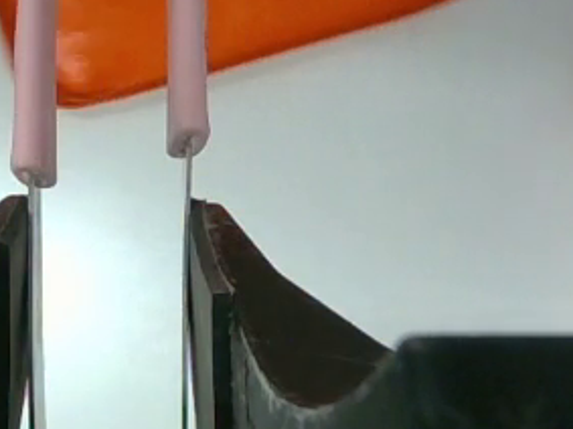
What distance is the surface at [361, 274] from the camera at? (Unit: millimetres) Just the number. 369
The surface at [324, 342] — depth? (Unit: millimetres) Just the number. 86
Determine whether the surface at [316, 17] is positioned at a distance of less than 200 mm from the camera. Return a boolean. False
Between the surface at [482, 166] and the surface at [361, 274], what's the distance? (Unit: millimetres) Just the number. 64
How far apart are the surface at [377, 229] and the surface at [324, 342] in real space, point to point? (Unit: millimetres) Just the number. 280
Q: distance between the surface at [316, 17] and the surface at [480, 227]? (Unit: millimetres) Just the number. 106
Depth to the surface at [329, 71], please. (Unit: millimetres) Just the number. 347
